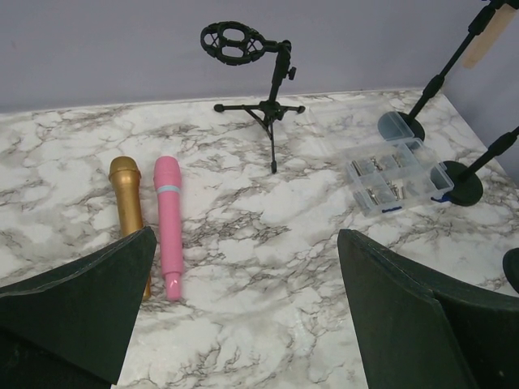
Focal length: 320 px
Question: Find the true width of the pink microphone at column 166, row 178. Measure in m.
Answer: 0.03 meters

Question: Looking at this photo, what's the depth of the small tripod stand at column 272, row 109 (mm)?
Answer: 604 millimeters

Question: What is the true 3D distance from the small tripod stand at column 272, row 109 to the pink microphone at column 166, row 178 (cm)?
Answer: 24 centimeters

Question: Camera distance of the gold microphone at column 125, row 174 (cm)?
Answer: 50 centimeters

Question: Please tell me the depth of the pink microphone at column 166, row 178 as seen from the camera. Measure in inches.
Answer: 20 inches

